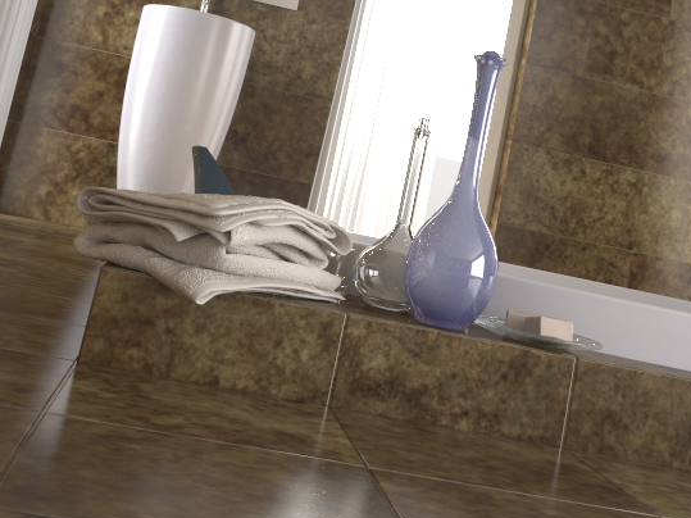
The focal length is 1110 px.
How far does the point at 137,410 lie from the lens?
1.30m

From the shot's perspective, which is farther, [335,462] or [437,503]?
[335,462]

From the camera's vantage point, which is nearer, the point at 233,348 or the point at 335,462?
the point at 335,462

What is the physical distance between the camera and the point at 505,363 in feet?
5.28

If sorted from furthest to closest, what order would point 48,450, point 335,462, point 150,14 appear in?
point 150,14, point 335,462, point 48,450

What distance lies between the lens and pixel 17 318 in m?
1.80

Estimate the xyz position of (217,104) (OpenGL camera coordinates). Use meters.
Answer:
(-0.50, 0.59, -4.32)

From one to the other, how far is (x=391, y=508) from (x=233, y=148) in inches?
146

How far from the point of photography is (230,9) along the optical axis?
4.67 metres

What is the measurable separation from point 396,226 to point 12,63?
2597 millimetres

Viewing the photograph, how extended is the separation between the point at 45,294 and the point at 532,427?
101 centimetres

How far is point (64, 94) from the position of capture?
461 centimetres

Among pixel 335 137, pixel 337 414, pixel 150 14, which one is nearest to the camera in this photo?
pixel 337 414

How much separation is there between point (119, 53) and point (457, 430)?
3.40 metres

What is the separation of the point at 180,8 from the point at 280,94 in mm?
672

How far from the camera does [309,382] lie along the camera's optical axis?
5.16ft

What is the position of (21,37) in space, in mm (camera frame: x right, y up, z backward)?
(-1161, 783, -3971)

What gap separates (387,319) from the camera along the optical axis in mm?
1587

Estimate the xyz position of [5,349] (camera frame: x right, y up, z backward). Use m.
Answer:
(-0.43, -0.11, -1.51)

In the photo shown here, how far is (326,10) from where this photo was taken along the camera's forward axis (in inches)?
186

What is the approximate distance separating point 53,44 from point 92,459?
3.82 metres

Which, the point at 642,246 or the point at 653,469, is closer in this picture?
the point at 653,469

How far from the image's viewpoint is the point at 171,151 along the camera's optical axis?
4.28 meters
